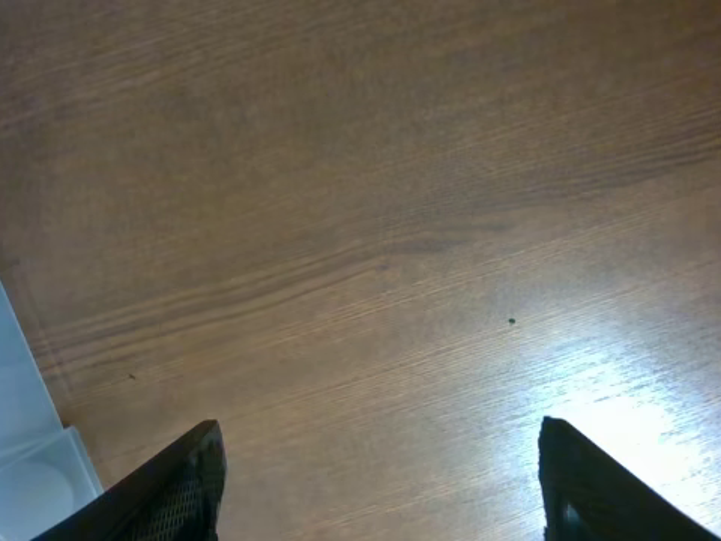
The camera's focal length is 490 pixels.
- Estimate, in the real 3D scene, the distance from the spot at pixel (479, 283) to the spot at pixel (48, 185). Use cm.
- 31.4 cm
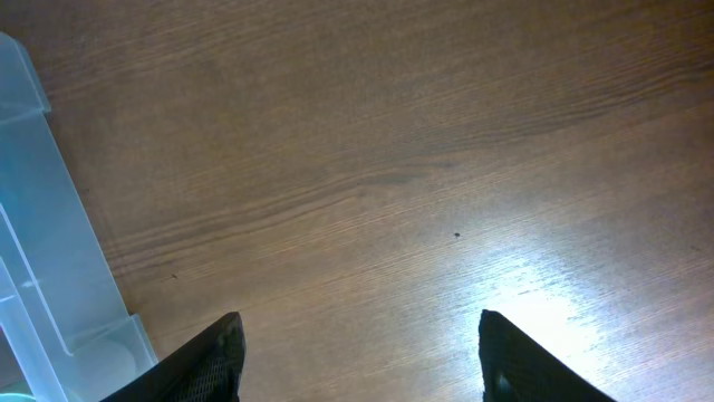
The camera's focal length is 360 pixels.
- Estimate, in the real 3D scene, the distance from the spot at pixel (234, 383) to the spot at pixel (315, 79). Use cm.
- 30.1 cm
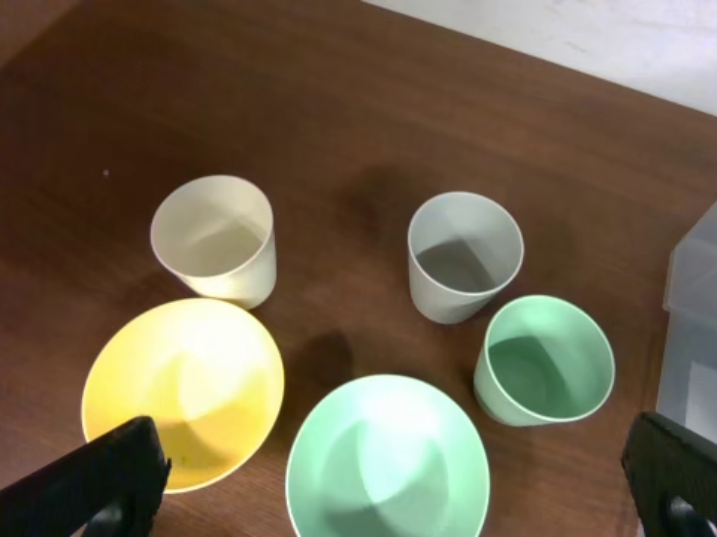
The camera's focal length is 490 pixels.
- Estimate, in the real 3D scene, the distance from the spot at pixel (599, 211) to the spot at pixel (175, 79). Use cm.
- 43.4 cm
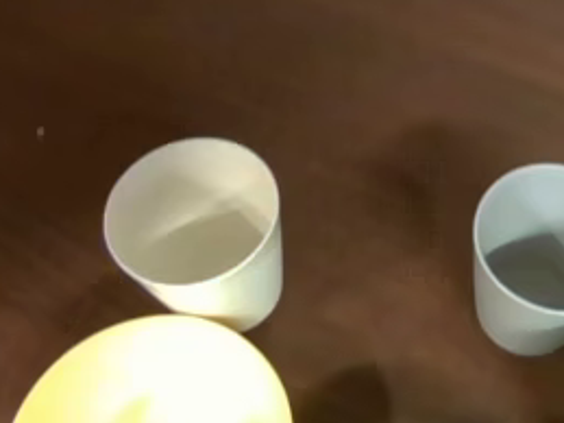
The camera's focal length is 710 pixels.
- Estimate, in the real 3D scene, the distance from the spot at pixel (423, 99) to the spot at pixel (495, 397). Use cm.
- 20.5 cm
